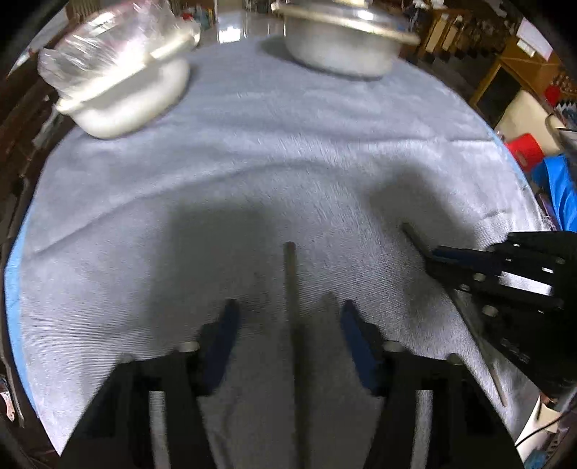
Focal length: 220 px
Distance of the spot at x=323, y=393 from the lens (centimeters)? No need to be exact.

Maybe 11 cm.

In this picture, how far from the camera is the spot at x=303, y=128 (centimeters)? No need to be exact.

It's about 18 cm away.

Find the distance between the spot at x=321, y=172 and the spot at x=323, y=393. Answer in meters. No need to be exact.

0.15 m

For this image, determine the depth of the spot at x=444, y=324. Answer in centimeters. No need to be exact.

It's roughly 13 cm from the lens.

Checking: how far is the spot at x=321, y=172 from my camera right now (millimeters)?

About 163 mm from the camera.

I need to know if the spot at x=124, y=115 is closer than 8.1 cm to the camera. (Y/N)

N

